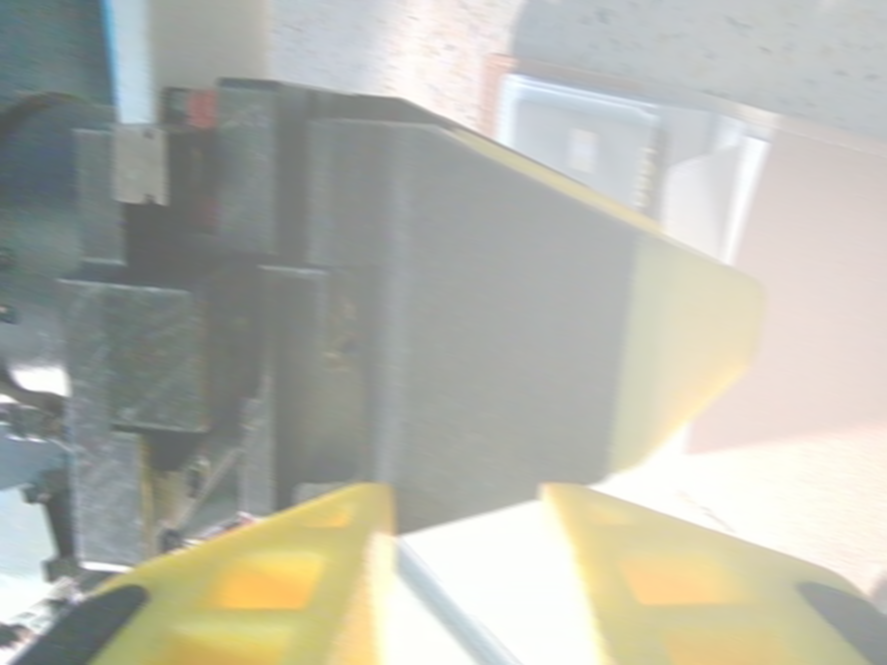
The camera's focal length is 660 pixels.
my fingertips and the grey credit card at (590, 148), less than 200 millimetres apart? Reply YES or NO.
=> YES.
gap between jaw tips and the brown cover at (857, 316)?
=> Measured from the fingertips, the brown cover at (857, 316) is 106 millimetres away.
